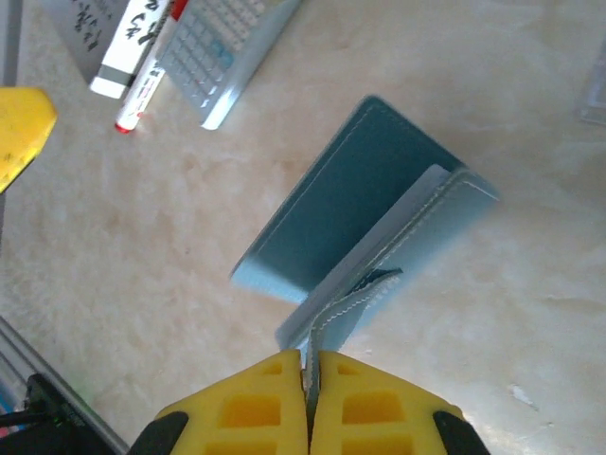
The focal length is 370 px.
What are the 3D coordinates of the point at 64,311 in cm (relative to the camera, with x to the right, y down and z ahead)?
(-26.4, 8.8, 40.8)

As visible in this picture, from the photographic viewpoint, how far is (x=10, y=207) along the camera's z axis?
49.3 centimetres

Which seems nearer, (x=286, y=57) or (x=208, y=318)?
(x=286, y=57)

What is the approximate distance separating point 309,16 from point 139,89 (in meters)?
0.156

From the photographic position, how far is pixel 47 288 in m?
0.432

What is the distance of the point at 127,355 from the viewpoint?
33.9 centimetres

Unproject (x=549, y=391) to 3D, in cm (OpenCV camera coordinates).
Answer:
(10.6, 6.9, 15.9)

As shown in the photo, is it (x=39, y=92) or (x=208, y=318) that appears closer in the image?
(x=39, y=92)

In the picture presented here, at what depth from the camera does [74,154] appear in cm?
39.1

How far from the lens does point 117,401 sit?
34.9cm

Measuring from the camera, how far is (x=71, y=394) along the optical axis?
0.400 metres

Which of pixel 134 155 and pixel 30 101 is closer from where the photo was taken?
pixel 30 101

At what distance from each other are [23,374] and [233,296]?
1.319ft

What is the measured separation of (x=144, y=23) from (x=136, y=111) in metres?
0.068

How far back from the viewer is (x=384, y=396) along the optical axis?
0.229 ft

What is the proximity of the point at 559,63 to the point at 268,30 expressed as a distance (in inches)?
6.19

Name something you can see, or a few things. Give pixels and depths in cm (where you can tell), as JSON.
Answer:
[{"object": "red-capped marker", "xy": [142, 85], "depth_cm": 29.9}, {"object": "card holder", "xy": [360, 209]}]

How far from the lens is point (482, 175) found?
172mm
